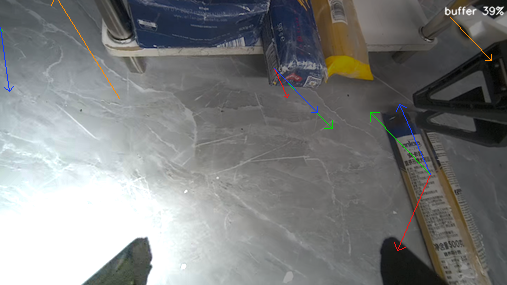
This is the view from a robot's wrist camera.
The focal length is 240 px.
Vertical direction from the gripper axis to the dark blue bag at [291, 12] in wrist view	Up
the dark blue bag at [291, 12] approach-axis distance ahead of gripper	241 mm
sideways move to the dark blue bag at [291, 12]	Right 32 mm
